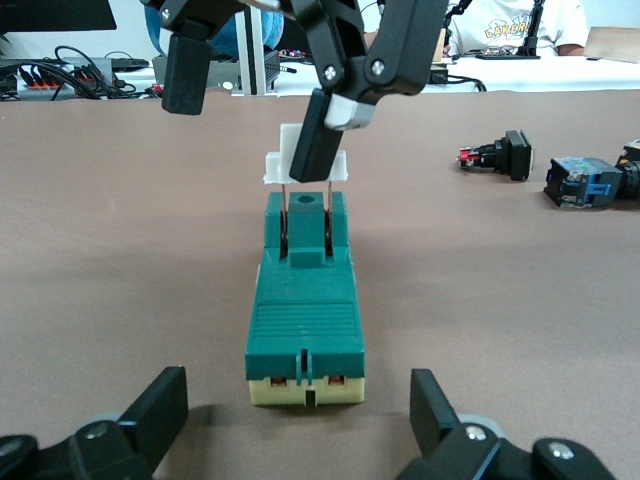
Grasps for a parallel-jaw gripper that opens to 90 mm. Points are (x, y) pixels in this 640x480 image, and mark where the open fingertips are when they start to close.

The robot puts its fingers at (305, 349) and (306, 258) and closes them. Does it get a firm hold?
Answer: No

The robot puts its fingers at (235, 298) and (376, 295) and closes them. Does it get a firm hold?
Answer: Yes

